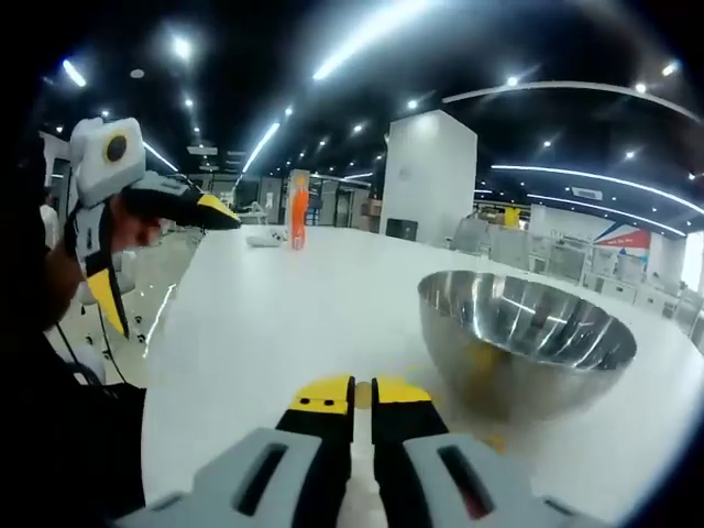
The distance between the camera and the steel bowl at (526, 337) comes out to 0.18 m.
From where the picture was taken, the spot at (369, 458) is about 0.11 m away.
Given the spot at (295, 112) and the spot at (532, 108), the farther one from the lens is the spot at (295, 112).
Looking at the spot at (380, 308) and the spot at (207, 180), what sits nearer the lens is the spot at (380, 308).
